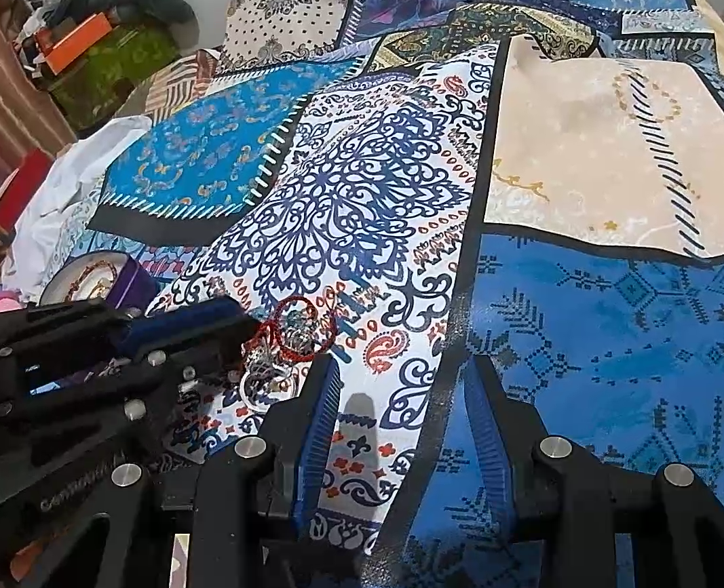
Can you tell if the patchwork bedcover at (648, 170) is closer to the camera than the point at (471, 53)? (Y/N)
Y
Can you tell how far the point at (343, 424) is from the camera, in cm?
13.5 cm
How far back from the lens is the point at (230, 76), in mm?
579 mm
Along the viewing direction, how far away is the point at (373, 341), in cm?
15.3 cm
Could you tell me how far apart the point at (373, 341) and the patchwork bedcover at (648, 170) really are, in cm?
16.9 cm
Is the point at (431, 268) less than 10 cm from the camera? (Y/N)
N
